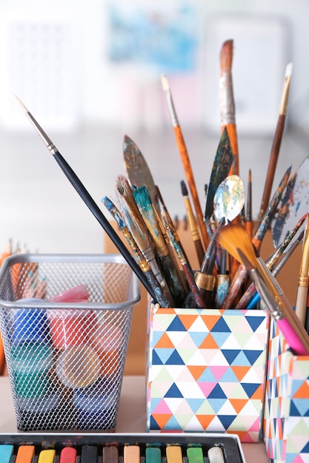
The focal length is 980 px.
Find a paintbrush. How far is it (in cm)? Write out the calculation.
Position in the image: (89, 202)
Edge pixels: (16, 97), (155, 299)
Apparent span = √((155 − 16)² + (299 − 97)²) = 245 px
Physical span ≈ 17.2 cm
Depth = focal length × physical span ÷ apparent span = 980 × 17.2 ÷ 245 = 68.8 cm
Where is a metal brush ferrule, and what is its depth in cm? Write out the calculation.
Position in the image: (227, 99)
Edge pixels: (225, 72), (227, 123)
Apparent span = √((227 − 225)² + (123 − 72)²) = 51 px
Physical span ≈ 4.1 cm
Depth = focal length × physical span ÷ apparent span = 980 × 4.1 ÷ 51 = 78.8 cm
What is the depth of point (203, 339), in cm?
69.2
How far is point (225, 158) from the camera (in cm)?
74.6
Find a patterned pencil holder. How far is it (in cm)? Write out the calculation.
Position in the image: (206, 370)
Edge pixels: (197, 310), (216, 431)
Apparent span = √((216 − 197)² + (431 − 310)²) = 122 px
Physical span ≈ 8.8 cm
Depth = focal length × physical span ÷ apparent span = 980 × 8.8 ÷ 122 = 70.7 cm
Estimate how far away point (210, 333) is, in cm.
69.1
